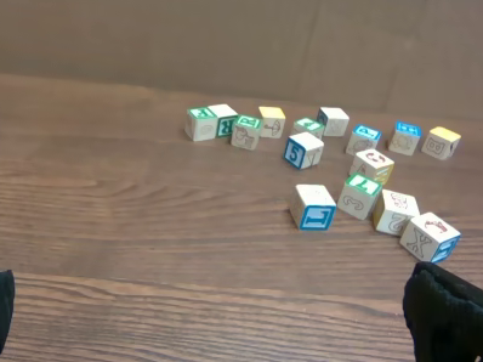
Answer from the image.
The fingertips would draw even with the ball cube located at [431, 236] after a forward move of 19.5 cm.
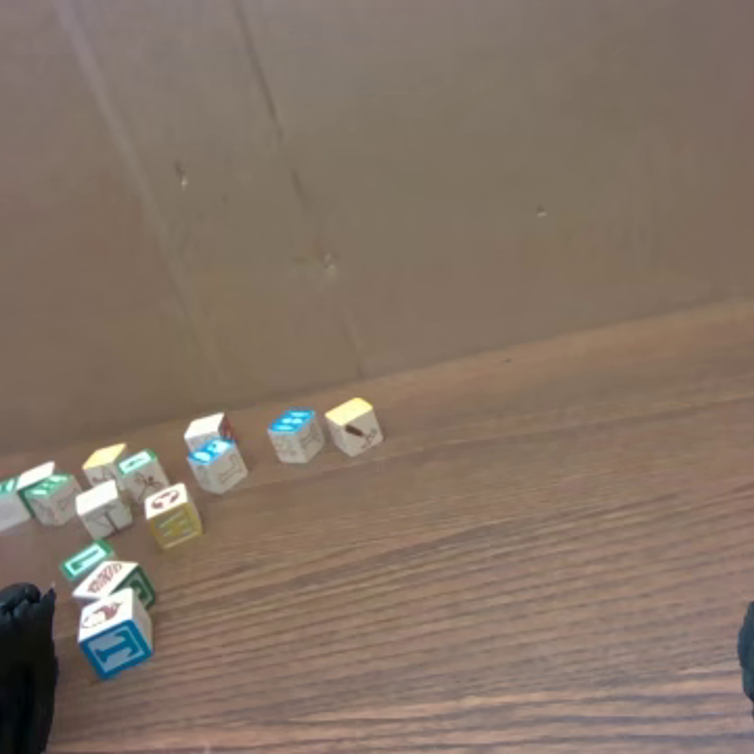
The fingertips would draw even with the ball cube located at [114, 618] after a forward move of 21.3 cm.
